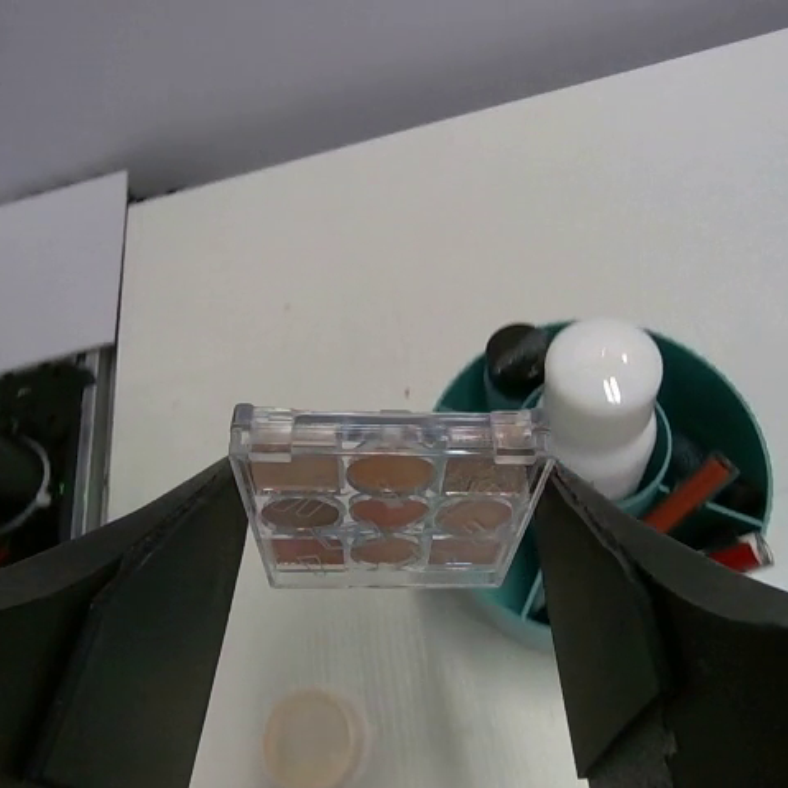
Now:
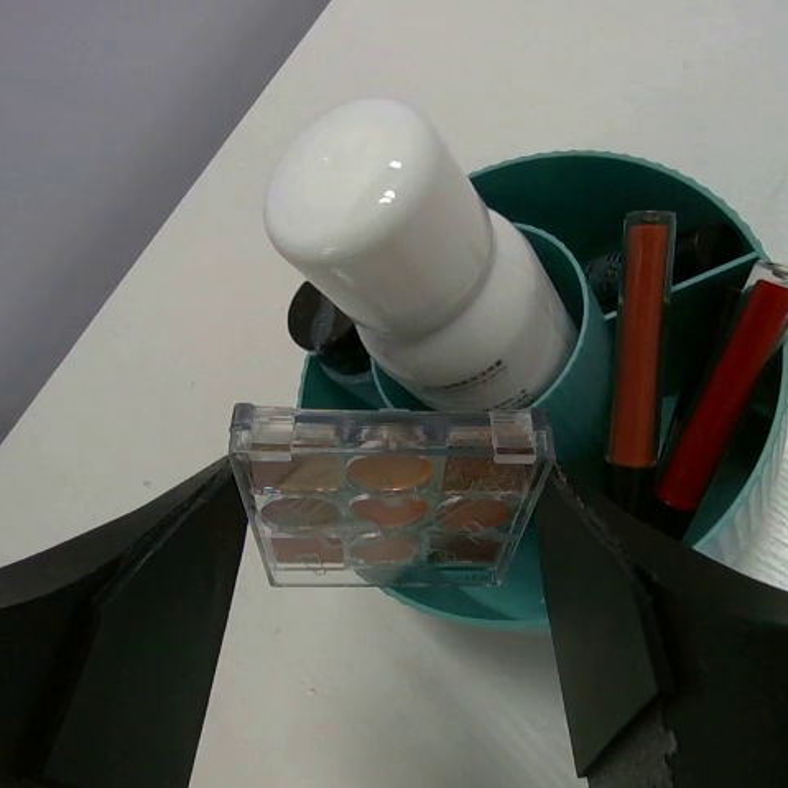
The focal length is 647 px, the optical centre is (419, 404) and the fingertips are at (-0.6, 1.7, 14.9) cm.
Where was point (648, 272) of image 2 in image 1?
[702, 485]
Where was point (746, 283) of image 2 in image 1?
[741, 536]
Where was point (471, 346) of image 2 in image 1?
[590, 468]
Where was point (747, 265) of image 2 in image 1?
[751, 527]
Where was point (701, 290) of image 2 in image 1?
[719, 517]
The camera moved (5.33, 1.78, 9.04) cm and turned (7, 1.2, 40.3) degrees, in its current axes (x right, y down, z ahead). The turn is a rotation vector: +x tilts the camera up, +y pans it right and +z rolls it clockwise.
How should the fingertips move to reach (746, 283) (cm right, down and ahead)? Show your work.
Same point in image 1: (741, 536)
Lens distortion: small
Corrected for the turn = (741, 536) rotated by (-7, -1.2, -40.3) degrees = (764, 374)
Shift in y = 374 - 283 = 91 px
Pixels from centre = 374 - 404 = -30 px
Depth = (focal length * move down - pixels from centre * move ahead) / shift = (647 * 1.78 - (-30) * 9.04) / 91 = (1151.66 - (-271.2)) / 91 = 1422.86 / 91 = 15.6 cm
Right of the camera = (x - centre x) * depth / focal length = (746 - 419) * 15.6 / 647 = 7.9 cm
Down from the camera = (y - centre y) * depth / focal length = (283 - 404) * 15.6 / 647 = -2.9 cm
Offset = (right, down, depth) - fingertips = (7.9, -2.9, 15.6) - (-0.6, 1.7, 14.9) = (8.5, -4.6, 0.7) cm
Is that point where the fingertips would close? no
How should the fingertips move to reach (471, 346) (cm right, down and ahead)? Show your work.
Same point in image 1: (590, 468)
Lens distortion: small
Corrected for the turn = (590, 468) rotated by (-7, -1.2, -40.3) degrees = (605, 419)
Shift in x = 605 - 471 = 134 px
Pixels from centre = 605 - 419 = 186 px
Depth = (focal length * move right - pixels from centre * move ahead) / shift = (647 * 5.33 - 186 * 9.04) / 134 = (3448.51 - 1681.44) / 134 = 1767.07 / 134 = 13.2 cm
Right of the camera = (x - centre x) * depth / focal length = (471 - 419) * 13.2 / 647 = 1.1 cm
Down from the camera = (y - centre y) * depth / focal length = (346 - 404) * 13.2 / 647 = -1.2 cm
Offset = (right, down, depth) - fingertips = (1.1, -1.2, 13.2) - (-0.6, 1.7, 14.9) = (1.7, -2.9, -1.7) cm
Is that point where the fingertips would close? no
